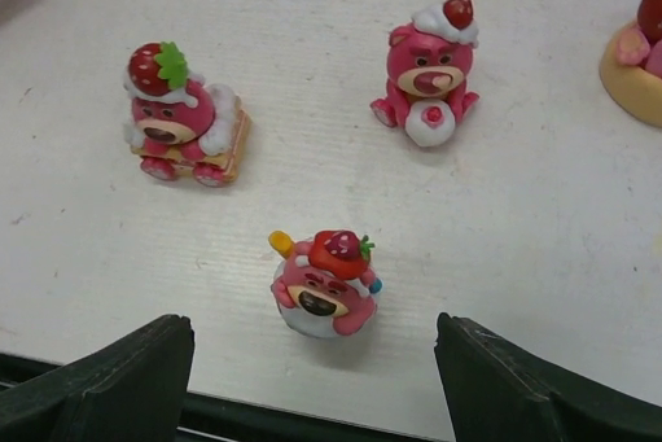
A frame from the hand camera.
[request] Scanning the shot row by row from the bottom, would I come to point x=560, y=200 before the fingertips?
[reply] Nope
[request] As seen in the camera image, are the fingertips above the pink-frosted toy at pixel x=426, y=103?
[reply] Nope
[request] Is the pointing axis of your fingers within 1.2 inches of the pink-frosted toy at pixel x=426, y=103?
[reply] Nope
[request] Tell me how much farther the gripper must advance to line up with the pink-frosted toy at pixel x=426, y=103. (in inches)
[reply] 4.5 inches
